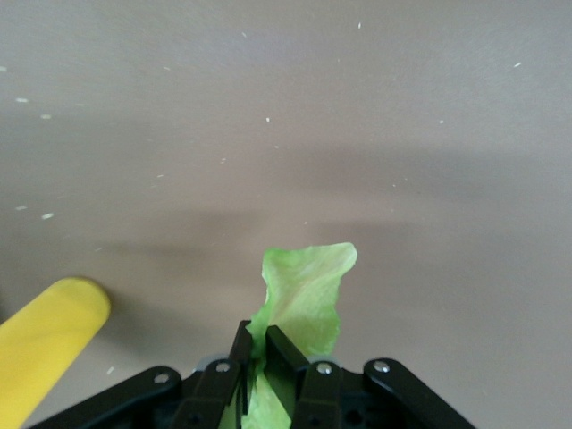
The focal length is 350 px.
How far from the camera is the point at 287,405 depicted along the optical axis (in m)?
0.091

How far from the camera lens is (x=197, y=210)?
0.242 meters

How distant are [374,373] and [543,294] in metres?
0.239

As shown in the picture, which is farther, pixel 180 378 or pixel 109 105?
pixel 109 105

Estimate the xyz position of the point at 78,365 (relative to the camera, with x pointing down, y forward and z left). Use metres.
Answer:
(0.123, 0.283, 0.173)

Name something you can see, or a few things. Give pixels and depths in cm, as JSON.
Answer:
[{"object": "ruffled green lettuce leaf", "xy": [309, 286], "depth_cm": 16.2}, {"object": "yellow squeeze bottle", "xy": [49, 340], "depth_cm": 20.6}]

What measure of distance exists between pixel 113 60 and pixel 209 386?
0.199m

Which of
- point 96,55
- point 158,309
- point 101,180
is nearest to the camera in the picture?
point 96,55

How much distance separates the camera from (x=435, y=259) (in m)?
0.258

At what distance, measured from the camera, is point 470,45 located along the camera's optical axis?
0.694 ft

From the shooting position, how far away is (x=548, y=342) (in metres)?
0.284

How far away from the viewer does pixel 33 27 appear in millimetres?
204

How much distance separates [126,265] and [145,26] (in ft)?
0.531

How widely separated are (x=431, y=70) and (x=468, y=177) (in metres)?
0.077

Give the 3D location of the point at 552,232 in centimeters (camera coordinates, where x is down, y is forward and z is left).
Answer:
(1.2, 25.3, -19.5)

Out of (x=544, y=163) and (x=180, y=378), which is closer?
(x=180, y=378)

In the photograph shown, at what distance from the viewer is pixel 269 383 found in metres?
0.143

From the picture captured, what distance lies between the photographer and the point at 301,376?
11.2 centimetres
